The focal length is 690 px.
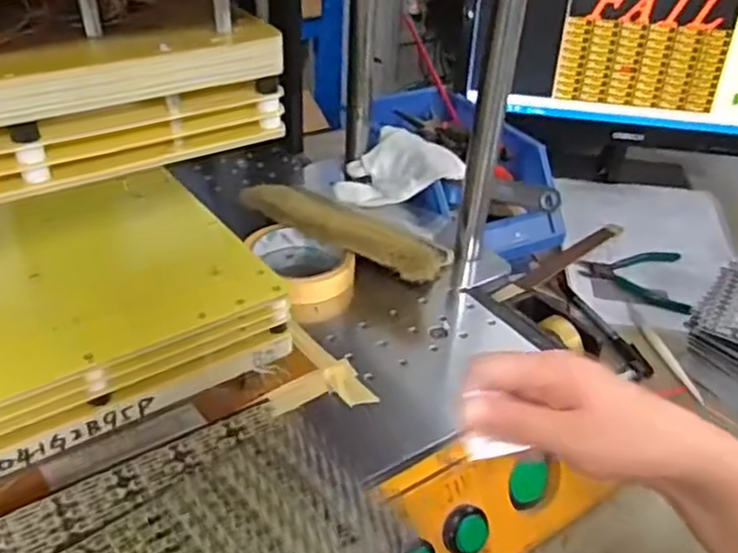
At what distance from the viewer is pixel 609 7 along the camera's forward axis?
2.645 ft

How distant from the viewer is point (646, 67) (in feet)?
2.699

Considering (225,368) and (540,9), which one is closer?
(225,368)

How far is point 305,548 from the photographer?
323 millimetres

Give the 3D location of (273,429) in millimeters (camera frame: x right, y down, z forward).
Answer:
(-56, 92, 402)

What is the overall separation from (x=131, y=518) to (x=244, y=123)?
0.688ft

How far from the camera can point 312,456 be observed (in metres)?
0.378

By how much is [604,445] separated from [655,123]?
631 mm

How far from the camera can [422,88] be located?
872 mm

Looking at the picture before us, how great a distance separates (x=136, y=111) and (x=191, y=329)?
5.05 inches

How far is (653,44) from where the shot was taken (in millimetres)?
812

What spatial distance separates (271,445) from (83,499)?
10.2 cm

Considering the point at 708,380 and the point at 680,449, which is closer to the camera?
the point at 680,449

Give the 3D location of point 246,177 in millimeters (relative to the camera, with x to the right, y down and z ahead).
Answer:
(-128, -101, 744)

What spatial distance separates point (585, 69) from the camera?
0.835 metres

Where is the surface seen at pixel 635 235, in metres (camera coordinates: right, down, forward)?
(0.317, -0.046, 0.816)

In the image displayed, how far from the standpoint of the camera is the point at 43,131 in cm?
30.1

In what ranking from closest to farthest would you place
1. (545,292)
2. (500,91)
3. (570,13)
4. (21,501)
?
(21,501) → (500,91) → (545,292) → (570,13)

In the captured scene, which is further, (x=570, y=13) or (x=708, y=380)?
(x=570, y=13)

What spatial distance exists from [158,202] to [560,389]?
31.6 centimetres

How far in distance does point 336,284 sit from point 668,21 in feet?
1.738

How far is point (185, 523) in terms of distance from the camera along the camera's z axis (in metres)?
0.342

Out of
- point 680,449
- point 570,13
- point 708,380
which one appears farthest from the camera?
point 570,13
